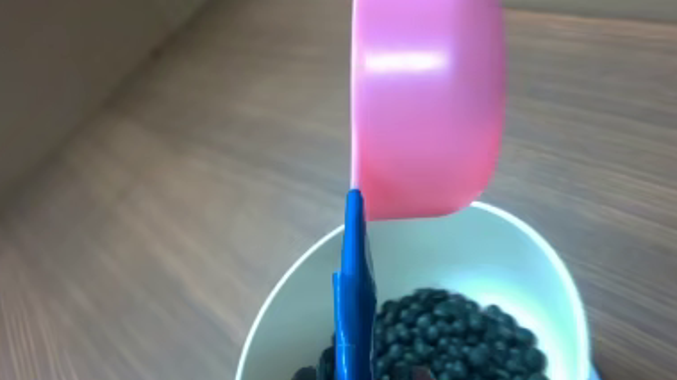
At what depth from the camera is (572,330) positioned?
0.230 m

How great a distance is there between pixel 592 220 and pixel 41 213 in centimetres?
67.9

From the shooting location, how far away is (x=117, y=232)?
63.9cm

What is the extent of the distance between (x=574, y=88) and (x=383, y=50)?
0.347 m

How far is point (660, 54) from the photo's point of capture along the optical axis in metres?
0.406

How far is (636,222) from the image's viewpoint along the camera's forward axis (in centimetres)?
33.9

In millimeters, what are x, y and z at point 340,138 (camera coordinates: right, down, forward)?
(2, -48, 539)

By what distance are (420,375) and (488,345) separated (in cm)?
21.8

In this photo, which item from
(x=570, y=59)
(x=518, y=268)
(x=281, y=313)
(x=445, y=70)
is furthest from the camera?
(x=570, y=59)

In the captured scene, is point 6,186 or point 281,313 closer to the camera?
point 281,313

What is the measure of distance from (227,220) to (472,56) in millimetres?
444

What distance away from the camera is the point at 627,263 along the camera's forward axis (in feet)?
1.071

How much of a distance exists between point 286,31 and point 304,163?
251 mm

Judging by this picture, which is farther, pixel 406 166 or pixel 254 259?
pixel 254 259

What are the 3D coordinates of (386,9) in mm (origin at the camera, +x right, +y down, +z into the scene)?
(11, -41, 131)

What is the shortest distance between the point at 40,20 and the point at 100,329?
0.484 meters

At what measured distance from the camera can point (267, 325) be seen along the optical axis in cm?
30.8

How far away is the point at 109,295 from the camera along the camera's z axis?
0.574m

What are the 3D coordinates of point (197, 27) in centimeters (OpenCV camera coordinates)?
(-21.2, -24.6, 88.3)

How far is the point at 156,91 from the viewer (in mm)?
815

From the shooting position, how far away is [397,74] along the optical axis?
12.8 centimetres

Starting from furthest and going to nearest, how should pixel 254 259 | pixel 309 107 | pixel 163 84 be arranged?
1. pixel 163 84
2. pixel 309 107
3. pixel 254 259

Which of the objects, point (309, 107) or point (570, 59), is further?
point (309, 107)
